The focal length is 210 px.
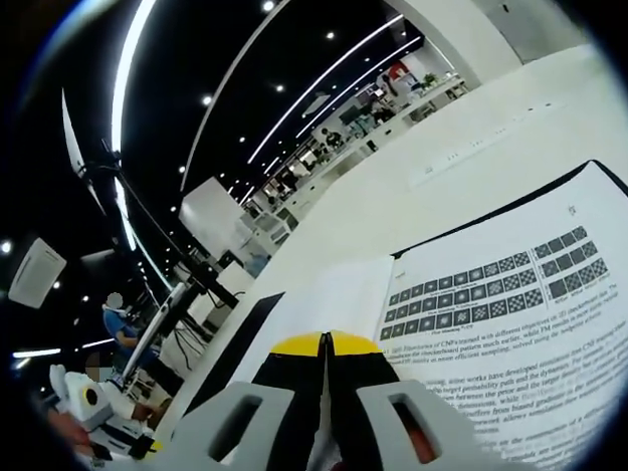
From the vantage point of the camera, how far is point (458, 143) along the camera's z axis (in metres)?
0.265

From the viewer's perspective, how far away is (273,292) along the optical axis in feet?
1.206

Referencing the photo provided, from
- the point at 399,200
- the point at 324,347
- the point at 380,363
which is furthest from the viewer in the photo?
the point at 399,200

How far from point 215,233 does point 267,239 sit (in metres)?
1.494

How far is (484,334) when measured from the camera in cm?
6.3

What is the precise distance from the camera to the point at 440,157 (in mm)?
282

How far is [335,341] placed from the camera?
0.094 metres

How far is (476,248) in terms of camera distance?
103mm

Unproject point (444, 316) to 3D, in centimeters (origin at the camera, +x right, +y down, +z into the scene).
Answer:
(6.8, 4.2, 9.0)

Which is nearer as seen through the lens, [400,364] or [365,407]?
[365,407]

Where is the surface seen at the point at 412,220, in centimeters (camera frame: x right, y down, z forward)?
(10.5, -1.7, 21.0)

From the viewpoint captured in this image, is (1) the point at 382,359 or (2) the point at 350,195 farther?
(2) the point at 350,195

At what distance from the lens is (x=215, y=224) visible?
4.064 m

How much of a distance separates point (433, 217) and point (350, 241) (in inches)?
5.21

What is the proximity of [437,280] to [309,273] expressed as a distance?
0.218 metres

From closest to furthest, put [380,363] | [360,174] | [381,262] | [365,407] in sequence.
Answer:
[365,407] < [380,363] < [381,262] < [360,174]

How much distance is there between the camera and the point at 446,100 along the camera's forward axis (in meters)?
3.114

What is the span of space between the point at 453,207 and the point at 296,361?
0.183 meters

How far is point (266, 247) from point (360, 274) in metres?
3.415

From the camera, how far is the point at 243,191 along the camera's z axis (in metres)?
5.294

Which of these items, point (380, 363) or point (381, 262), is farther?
point (381, 262)

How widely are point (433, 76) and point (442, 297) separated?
556.4 centimetres

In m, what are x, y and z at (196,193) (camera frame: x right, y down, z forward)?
(-2.641, -0.960, 4.189)
